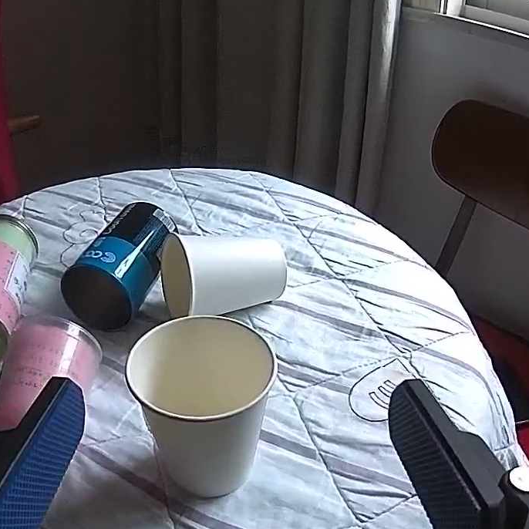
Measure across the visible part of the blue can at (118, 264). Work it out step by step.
True size ≈ 5.8 cm
Edge pixels: (93, 241), (148, 290)
Size in pixels = √((148 − 93)² + (290 − 241)²) = 74 px
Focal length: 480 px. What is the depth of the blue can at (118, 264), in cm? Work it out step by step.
Depth = focal length × true size ÷ size in pixels = 480 × 5.8 ÷ 74 = 37.6 cm
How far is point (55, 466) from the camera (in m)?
0.096
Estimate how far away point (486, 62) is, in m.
0.758
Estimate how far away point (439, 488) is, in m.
0.083
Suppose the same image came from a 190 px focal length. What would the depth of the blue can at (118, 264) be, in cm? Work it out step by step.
Depth = focal length × true size ÷ size in pixels = 190 × 5.8 ÷ 74 = 14.9 cm
